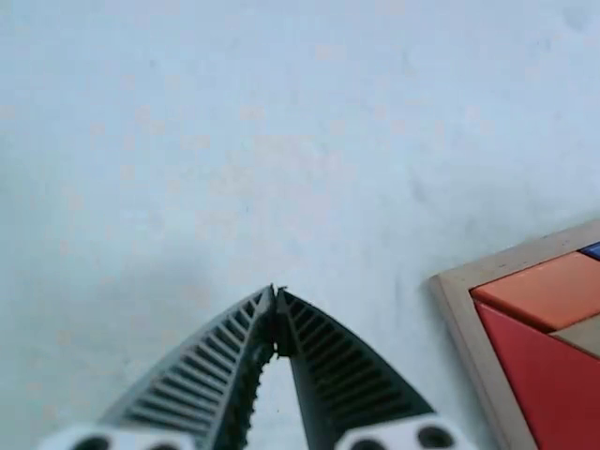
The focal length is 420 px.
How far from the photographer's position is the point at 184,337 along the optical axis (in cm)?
16.0

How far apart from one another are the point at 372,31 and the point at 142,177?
132 millimetres

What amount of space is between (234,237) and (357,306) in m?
0.06

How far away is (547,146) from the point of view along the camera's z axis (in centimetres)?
19.9

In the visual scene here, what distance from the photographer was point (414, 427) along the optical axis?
77 mm

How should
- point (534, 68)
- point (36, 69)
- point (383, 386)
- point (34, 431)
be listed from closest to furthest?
point (383, 386)
point (34, 431)
point (36, 69)
point (534, 68)

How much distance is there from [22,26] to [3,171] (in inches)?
2.91

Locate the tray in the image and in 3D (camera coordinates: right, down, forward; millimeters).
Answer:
(455, 304), at (60, 31, 164)

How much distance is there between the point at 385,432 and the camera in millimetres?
77

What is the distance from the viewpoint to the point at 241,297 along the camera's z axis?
0.17 meters

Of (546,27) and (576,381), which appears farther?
(546,27)

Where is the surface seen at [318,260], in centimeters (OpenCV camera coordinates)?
(0.7, 1.5, 17.3)

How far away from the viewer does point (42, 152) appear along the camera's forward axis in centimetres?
17.8

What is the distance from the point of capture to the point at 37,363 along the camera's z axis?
0.15 m

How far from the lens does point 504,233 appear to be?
0.18 metres

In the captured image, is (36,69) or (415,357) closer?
(415,357)

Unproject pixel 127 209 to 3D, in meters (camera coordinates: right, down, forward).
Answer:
(-0.070, -0.006, 0.173)

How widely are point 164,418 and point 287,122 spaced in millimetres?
141
